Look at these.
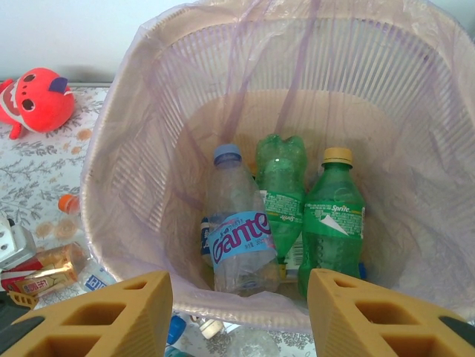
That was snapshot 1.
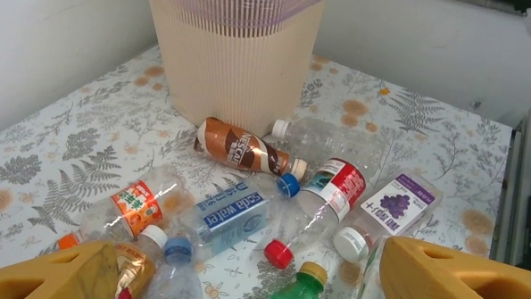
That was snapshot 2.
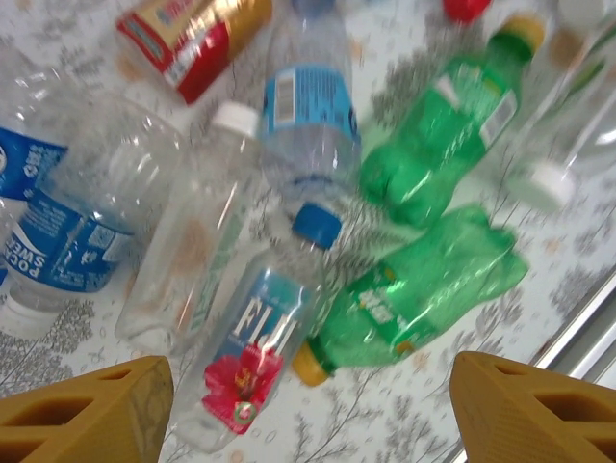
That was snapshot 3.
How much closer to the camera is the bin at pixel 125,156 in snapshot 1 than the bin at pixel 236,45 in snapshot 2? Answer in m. 0.231 metres
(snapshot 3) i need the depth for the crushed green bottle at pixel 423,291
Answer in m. 0.229 metres
